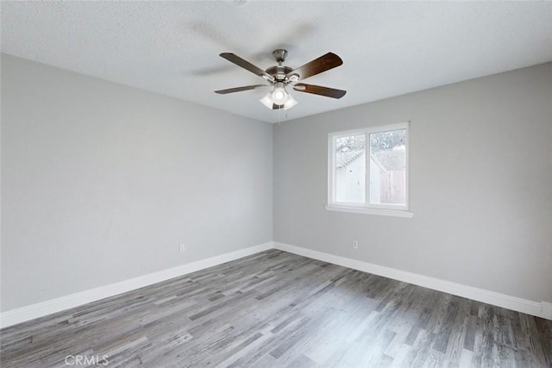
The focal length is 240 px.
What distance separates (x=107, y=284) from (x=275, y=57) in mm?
3180

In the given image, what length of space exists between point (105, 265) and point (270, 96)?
2.72m

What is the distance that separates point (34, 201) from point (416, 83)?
14.4 ft

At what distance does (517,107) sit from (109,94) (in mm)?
4589

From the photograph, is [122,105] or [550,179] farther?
[122,105]

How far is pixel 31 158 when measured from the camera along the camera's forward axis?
2.42 metres

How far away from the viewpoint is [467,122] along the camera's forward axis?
2.85 m

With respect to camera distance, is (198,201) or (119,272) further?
(198,201)

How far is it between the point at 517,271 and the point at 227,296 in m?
3.19

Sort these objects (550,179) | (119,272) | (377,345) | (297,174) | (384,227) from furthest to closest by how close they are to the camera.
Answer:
(297,174), (384,227), (119,272), (550,179), (377,345)

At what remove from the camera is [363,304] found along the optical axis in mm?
2705

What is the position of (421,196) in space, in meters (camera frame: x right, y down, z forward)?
(1.92, 0.16, 3.19)

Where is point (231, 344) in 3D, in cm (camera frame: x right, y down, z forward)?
(-38, 136, 204)

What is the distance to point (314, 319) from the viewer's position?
2422mm

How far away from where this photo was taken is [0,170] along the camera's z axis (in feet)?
7.41

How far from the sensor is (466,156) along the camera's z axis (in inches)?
113

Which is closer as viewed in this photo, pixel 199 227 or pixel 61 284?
pixel 61 284

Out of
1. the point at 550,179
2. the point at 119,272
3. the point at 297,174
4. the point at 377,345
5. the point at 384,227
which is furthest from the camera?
the point at 297,174

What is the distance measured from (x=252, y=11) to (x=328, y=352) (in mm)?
2671

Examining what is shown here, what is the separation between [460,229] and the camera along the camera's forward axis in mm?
2906

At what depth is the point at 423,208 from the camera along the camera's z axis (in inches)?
125

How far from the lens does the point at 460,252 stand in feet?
9.52

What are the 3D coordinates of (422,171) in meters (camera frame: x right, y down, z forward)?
(1.93, -0.16, 3.19)
